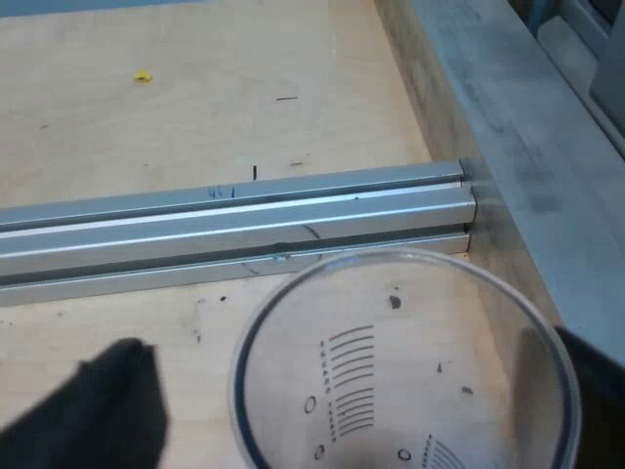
between the spot at (229, 235) and the desk at (146, 127) which is further from camera
A: the spot at (229, 235) B: the desk at (146, 127)
B: the desk at (146, 127)
Give me the direct distance from the spot at (343, 16) to the desk at (146, 127).
A: 9.3 cm B: 31.3 cm C: 57.3 cm D: 17.0 cm
D: 17.0 cm
Quick one: the spot at (343, 16) or the spot at (63, 337), which is farther out from the camera?
A: the spot at (63, 337) B: the spot at (343, 16)
B: the spot at (343, 16)
Estimate the distance that separates the spot at (525, 240) and the spot at (229, 235).
A: 6.2 cm B: 3.5 cm C: 11.1 cm
C: 11.1 cm
